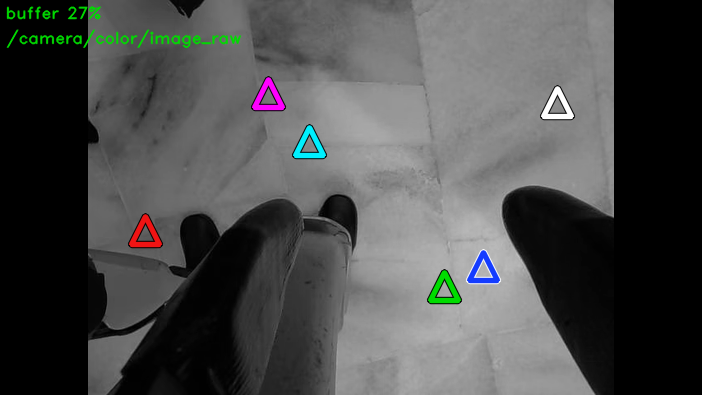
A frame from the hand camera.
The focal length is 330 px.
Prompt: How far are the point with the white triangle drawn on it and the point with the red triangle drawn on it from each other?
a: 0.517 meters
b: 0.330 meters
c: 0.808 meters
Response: c

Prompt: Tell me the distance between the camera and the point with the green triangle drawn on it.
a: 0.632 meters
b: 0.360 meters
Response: a

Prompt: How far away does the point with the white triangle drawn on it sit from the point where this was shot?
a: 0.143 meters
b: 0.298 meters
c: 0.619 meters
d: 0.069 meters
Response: c

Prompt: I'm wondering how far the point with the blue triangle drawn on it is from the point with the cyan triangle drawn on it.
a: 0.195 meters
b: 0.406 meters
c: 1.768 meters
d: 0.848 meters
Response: b

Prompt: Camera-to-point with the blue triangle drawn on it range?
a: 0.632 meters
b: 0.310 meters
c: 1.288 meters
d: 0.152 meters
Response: a

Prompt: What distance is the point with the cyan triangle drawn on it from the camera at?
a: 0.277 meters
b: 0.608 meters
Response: b

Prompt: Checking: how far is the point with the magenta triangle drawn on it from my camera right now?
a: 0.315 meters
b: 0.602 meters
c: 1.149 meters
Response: b

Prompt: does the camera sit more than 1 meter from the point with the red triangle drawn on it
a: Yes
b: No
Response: b

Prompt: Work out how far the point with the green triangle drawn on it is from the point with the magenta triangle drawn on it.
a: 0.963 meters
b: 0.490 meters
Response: b

